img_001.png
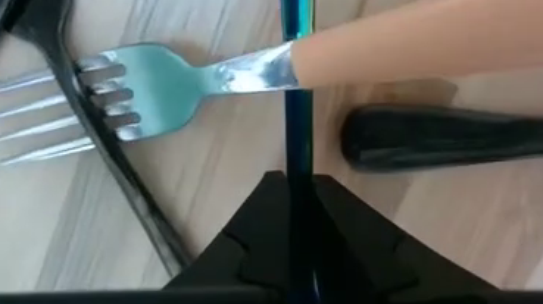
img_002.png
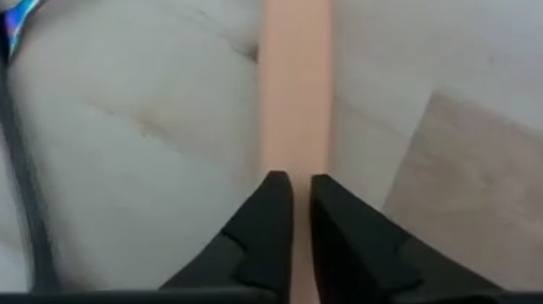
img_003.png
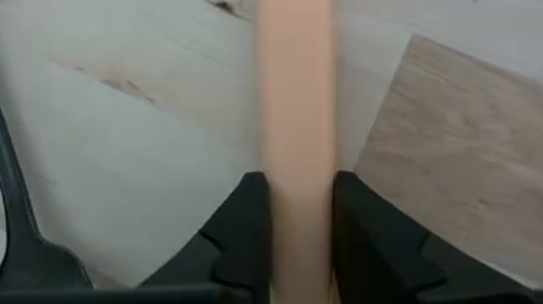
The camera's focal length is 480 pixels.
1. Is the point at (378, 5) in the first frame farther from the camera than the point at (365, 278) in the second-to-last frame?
yep
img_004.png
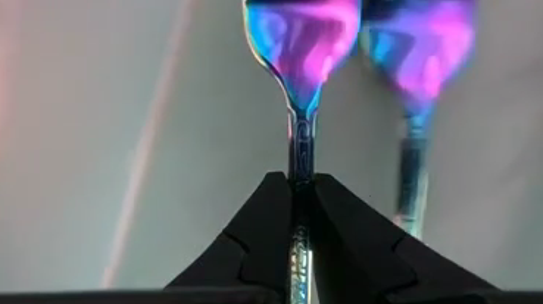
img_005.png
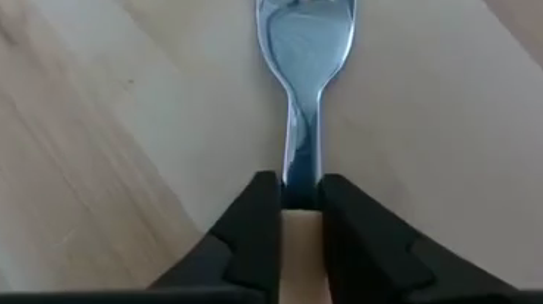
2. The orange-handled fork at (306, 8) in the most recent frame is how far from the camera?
roughly 0.100 m
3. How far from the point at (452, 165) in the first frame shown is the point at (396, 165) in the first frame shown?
roughly 0.016 m
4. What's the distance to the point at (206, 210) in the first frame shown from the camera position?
roughly 0.142 m
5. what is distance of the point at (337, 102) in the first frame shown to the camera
roughly 0.132 m
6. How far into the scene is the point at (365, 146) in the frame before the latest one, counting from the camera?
roughly 0.112 m
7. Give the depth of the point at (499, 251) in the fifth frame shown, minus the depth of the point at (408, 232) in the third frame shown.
0.025 m
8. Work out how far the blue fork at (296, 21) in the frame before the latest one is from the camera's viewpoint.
roughly 0.091 m
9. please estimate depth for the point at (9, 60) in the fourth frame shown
roughly 0.116 m
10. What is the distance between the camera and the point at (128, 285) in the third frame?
roughly 0.111 m
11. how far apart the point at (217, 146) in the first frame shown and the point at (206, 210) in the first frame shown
roughly 0.020 m
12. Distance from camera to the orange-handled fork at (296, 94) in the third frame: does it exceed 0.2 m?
nope
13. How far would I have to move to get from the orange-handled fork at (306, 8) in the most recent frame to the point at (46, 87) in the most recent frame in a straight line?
roughly 0.060 m
